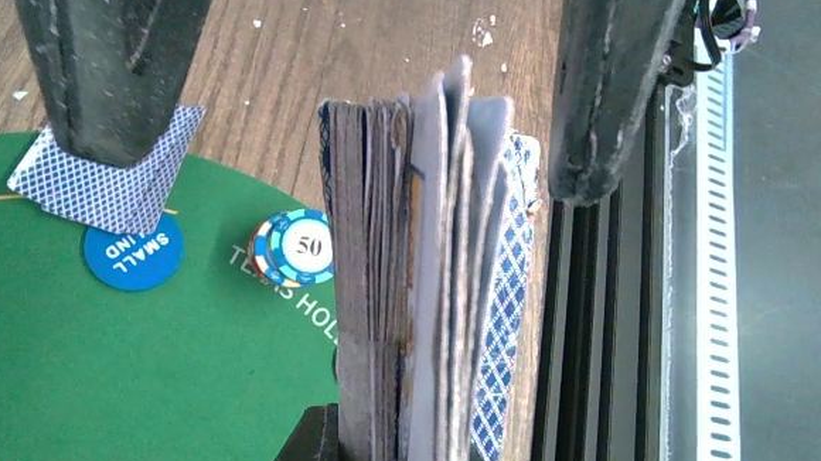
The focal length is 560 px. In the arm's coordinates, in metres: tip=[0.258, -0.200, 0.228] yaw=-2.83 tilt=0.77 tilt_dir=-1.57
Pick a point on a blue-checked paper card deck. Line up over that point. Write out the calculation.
Blue-checked paper card deck: pixel (115, 200)
Spot straight below the gripper: (377, 438)
Error right in the image ≈ -0.084 m
Error up in the image ≈ 0.111 m
Image right, in the arm's axes = (cos(yaw), sin(yaw)) = (cos(-2.83), sin(-2.83)) = (-0.952, -0.307)
Image up, in the arm's axes = (-sin(yaw), cos(yaw)) = (0.307, -0.952)
Move = error right * image right + error up * image up = -0.084 * (-0.952, -0.307) + 0.111 * (0.307, -0.952) = (0.114, -0.080) m
Goal = tip + move = (0.258, -0.200) + (0.114, -0.080) = (0.372, -0.280) m
Distance to move = sqrt(0.114^2 + (-0.080)^2) = 0.139 m
Lined up before the move (within 0.02 m)? 0.139 >= 0.02, so no
